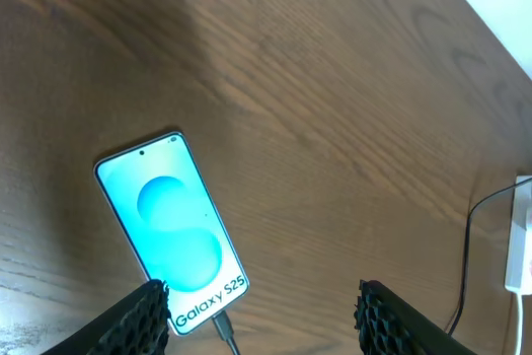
<question>Estimate the physical length of the phone near (149,178) from the picture. Answer in centimetres.</question>
<answer>About 14.3 cm.</answer>
<question>How wide is the phone near (149,178) where the fingers would close on it (centimetres)?</question>
<answer>Around 6.7 cm, I'd say.</answer>
